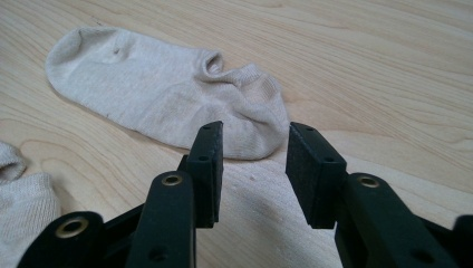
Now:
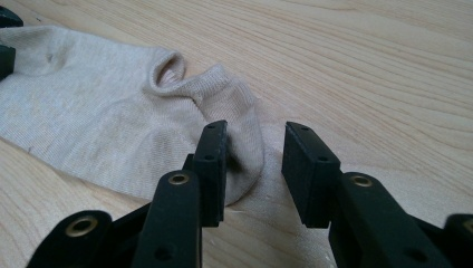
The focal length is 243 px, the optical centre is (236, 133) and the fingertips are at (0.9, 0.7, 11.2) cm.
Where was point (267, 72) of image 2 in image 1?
[284, 68]
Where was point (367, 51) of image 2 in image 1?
[357, 57]
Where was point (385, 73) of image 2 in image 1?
[370, 72]
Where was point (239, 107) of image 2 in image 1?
[266, 91]
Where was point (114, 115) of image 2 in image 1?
[175, 93]
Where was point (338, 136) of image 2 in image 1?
[338, 112]
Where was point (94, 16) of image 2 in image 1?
[144, 23]
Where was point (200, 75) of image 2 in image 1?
[239, 68]
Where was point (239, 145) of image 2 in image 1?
[270, 116]
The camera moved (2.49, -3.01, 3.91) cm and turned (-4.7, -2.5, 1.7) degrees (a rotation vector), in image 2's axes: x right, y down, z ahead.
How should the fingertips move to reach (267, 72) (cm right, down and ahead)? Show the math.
Same point in image 1: (284, 68)
Lens distortion: small
With the camera's turn undone = (284, 68) rotated by (4.7, 2.5, -1.7) degrees = (294, 44)
Shift in y = 44 - 72 = -28 px
Pixels from centre = 44 - 133 = -89 px
Depth = (focal length * move down - pixels from centre * move ahead) / shift = (243 * (-3.01) - (-89) * 3.91) / (-28) = (-731.43 - (-347.99)) / (-28) = -383.44 / (-28) = 13.7 cm
Right of the camera = (x - centre x) * depth / focal length = (267 - 236) * 13.7 / 243 = 1.7 cm
Down from the camera = (y - centre y) * depth / focal length = (72 - 133) * 13.7 / 243 = -3.4 cm
From the fingertips = (right, down, depth) - fingertips = (1.7, -3.4, 13.7) - (0.9, 0.7, 11.2) = (0.8, -4.1, 2.5) cm
Between the fingers? no
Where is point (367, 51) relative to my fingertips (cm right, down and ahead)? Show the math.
Same point in image 1: (357, 57)
Lens distortion: small
With the camera's turn undone = (357, 57) rotated by (4.7, 2.5, -1.7) degrees = (372, 28)
Shift in y = 28 - 51 = -23 px
Pixels from centre = 28 - 133 = -105 px
Depth = (focal length * move down - pixels from centre * move ahead) / shift = (243 * (-3.01) - (-105) * 3.91) / (-23) = (-731.43 - (-410.55)) / (-23) = -320.88 / (-23) = 14.0 cm
Right of the camera = (x - centre x) * depth / focal length = (367 - 236) * 14.0 / 243 = 7.5 cm
Down from the camera = (y - centre y) * depth / focal length = (51 - 133) * 14.0 / 243 = -4.7 cm
From the fingertips = (right, down, depth) - fingertips = (7.5, -4.7, 14.0) - (0.9, 0.7, 11.2) = (6.6, -5.4, 2.8) cm
Between the fingers? no
